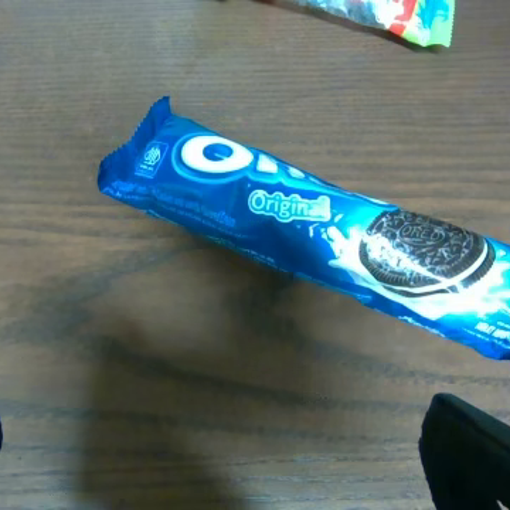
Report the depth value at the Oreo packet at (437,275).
approximately 16.6 centimeters
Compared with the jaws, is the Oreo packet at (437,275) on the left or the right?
right
